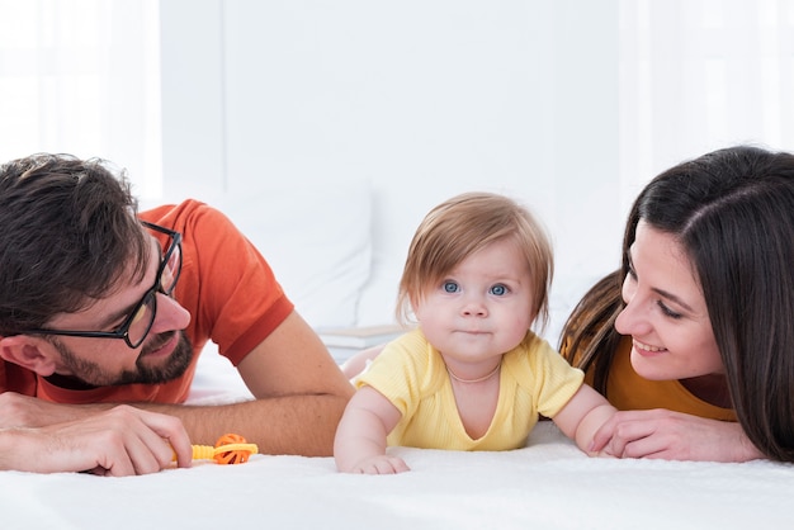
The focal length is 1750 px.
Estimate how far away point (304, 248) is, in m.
2.98
